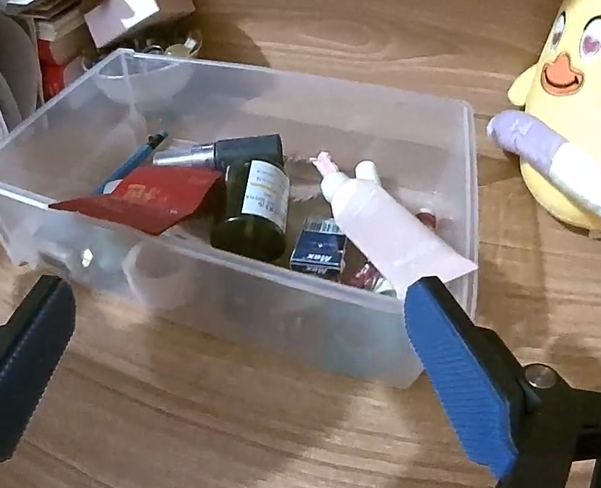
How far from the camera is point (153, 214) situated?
0.650 feet

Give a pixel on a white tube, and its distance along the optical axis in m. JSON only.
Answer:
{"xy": [391, 227], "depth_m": 0.208}

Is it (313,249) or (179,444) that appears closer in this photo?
(179,444)

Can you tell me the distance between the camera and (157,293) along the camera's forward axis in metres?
0.217

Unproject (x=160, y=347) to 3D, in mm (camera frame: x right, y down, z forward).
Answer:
(-72, 57, 227)

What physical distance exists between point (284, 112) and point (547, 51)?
0.638 feet

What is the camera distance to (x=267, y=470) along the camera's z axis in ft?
0.612

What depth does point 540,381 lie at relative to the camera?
81mm

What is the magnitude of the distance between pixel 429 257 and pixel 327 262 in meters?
0.072

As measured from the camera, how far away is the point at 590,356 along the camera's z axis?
0.221m

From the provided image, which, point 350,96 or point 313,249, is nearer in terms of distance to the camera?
point 313,249

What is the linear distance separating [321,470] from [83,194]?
0.240 m

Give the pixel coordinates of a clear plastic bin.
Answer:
(231, 322)

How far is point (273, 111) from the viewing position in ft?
0.982

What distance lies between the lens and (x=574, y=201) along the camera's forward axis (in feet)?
0.751

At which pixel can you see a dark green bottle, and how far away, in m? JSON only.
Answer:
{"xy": [254, 207], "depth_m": 0.235}

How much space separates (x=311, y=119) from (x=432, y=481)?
23.2 cm

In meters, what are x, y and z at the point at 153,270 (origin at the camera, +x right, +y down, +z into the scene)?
(-0.066, 0.014, 0.198)

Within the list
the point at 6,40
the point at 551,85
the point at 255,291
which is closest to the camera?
the point at 255,291

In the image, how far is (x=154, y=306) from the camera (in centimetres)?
22.9
